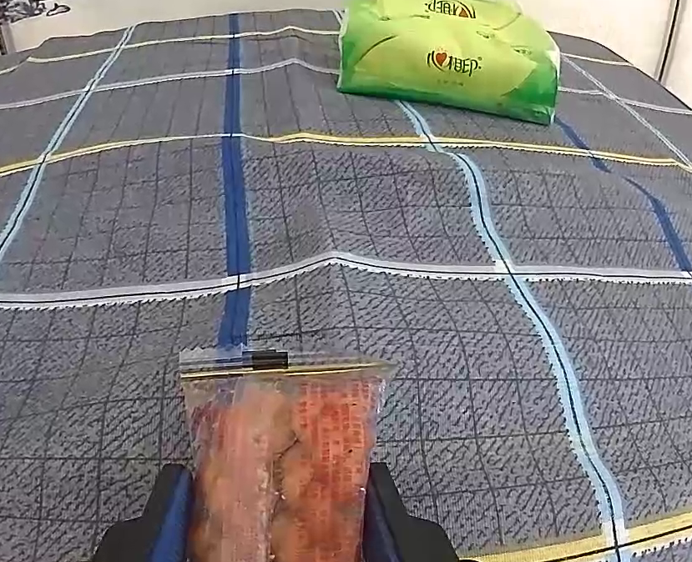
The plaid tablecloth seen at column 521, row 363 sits 0.160 m from the camera.
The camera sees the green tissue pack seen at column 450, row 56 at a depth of 0.278 m.
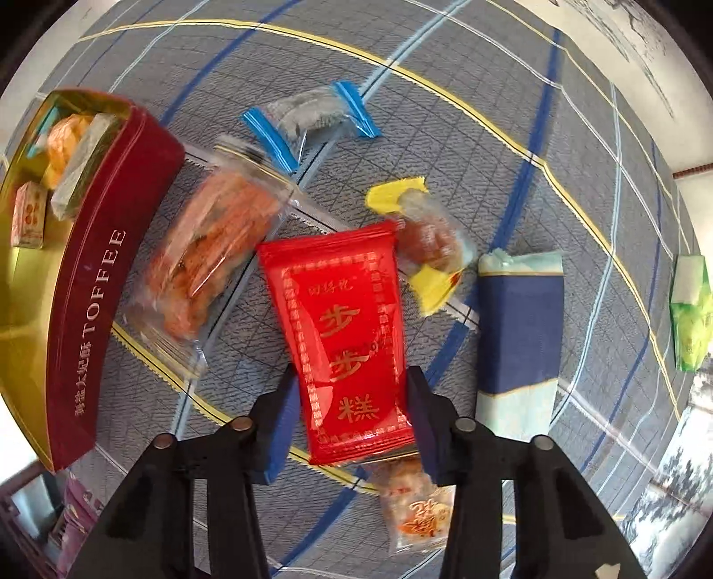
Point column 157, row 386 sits 0.121 m from the camera.
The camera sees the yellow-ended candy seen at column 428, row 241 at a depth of 0.121 m.
